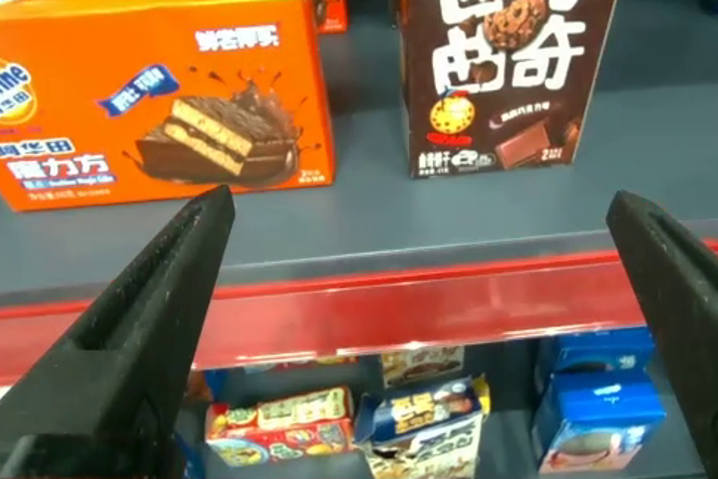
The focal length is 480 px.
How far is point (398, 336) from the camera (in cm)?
23.6
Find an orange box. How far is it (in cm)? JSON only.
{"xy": [132, 93], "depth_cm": 22.0}
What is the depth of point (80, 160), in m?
0.25
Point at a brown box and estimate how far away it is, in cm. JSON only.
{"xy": [510, 56], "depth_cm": 21.7}
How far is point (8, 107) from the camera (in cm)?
22.2
